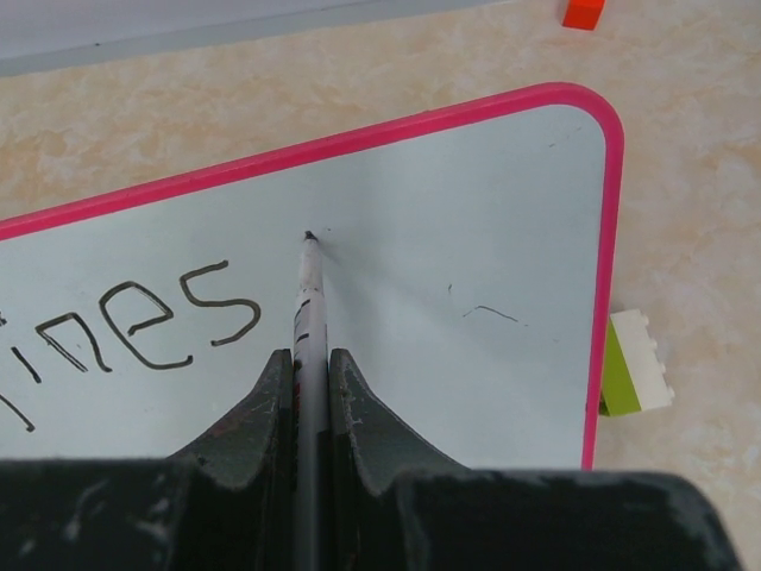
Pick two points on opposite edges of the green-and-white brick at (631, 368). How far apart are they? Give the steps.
Physical span ≈ 6.5 cm
Opposite edges: (624, 310), (637, 411)
Span in pixels = sqrt((637 - 624)^2 + (411 - 310)^2) = 102 px
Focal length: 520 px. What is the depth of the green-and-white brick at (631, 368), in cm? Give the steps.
Distance from the camera = focal length * physical span / span in pixels = 520 * 6.5 / 102 = 33.1 cm
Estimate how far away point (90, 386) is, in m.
0.226
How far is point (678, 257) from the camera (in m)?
0.368
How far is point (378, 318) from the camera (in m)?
0.204
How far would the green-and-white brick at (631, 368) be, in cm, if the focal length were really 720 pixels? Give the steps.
Distance from the camera = focal length * physical span / span in pixels = 720 * 6.5 / 102 = 45.9 cm
